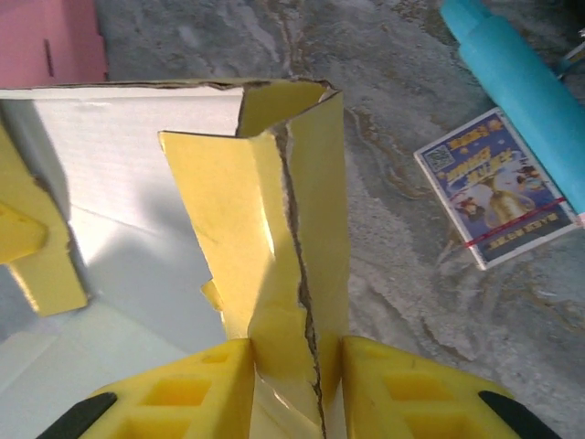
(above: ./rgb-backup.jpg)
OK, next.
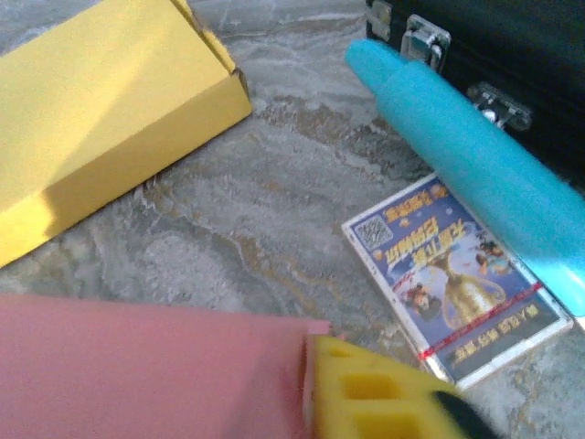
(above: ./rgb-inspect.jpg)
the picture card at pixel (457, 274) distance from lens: 6 in.
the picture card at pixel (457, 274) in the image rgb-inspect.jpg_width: 2 in.
